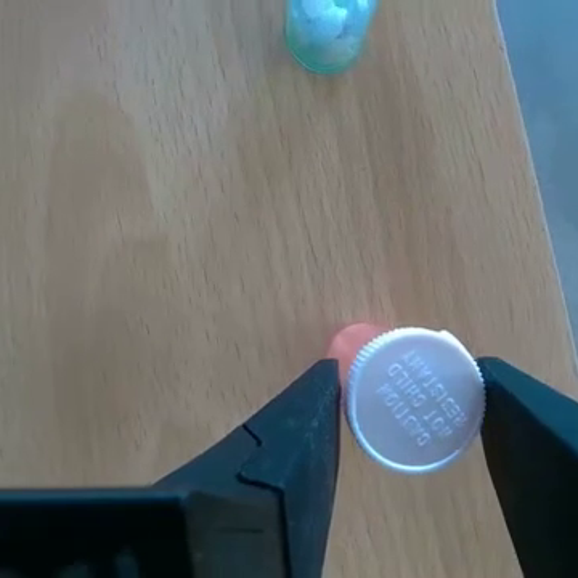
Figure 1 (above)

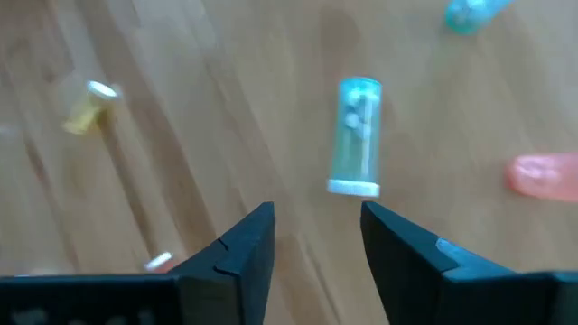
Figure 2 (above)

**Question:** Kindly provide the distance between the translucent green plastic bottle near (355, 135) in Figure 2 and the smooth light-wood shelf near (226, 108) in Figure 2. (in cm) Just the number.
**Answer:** 20.5

